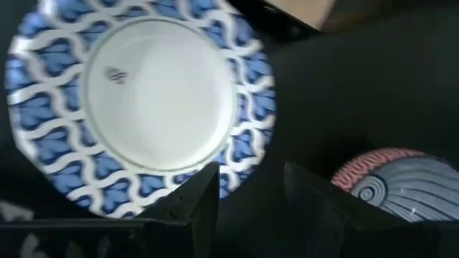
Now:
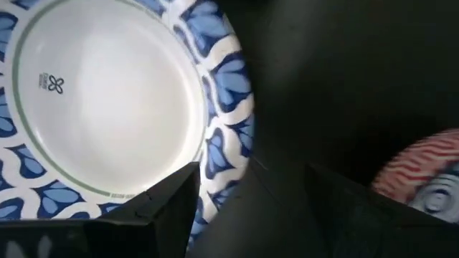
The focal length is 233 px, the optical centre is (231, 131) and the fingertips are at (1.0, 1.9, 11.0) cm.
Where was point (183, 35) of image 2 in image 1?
[235, 65]
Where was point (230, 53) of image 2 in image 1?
[270, 86]
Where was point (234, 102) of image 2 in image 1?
[265, 115]
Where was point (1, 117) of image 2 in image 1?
[71, 95]
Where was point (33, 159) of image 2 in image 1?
[89, 132]
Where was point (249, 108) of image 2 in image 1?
[274, 120]
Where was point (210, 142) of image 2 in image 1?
[237, 138]
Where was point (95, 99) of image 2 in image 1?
[148, 93]
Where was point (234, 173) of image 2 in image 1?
[255, 160]
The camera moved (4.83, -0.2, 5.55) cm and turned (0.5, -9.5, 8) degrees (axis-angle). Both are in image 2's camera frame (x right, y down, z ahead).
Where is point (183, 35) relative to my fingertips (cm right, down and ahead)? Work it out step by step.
In image 1: (235, 65)
Lens distortion: small
With the camera's turn undone = (235, 65) rotated by (-0.5, 9.5, -8) degrees = (265, 64)
Shift in x = 265 − 183 = 82 px
Pixels from centre = 265 − 231 = 34 px
Depth = (focal length × move right − pixels from centre × move ahead) / shift = (233 × 4.83 − 34 × 5.55) / 82 = (1125.39 − 188.7) / 82 = 936.69 / 82 = 11.4 cm
Right of the camera = (x − centre x) × depth / focal length = (183 − 231) × 11.4 / 233 = -2.3 cm
Down from the camera = (y − centre y) × depth / focal length = (35 − 131) × 11.4 / 233 = -4.7 cm
From the fingertips = (right, down, depth) − fingertips = (-2.3, -4.7, 11.4) − (1.0, 1.9, 11.0) = (-3.3, -6.6, 0.4) cm
Between the fingers? no
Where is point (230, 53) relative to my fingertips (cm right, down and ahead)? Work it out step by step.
In image 1: (270, 86)
Lens distortion: small
With the camera's turn undone = (270, 86) rotated by (-0.5, 9.5, -8) degrees = (304, 78)
Shift in x = 304 − 230 = 74 px
Pixels from centre = 304 − 231 = 73 px
Depth = (focal length × move right − pixels from centre × move ahead) / shift = (233 × 4.83 − 73 × 5.55) / 74 = (1125.39 − 405.15) / 74 = 720.24 / 74 = 9.7 cm
Right of the camera = (x − centre x) × depth / focal length = (230 − 231) × 9.7 / 233 = 0.0 cm
Down from the camera = (y − centre y) × depth / focal length = (53 − 131) × 9.7 / 233 = -3.2 cm
From the fingertips = (right, down, depth) − fingertips = (0.0, -3.2, 9.7) − (1.0, 1.9, 11.0) = (-1.0, -5.1, -1.3) cm
Between the fingers? no
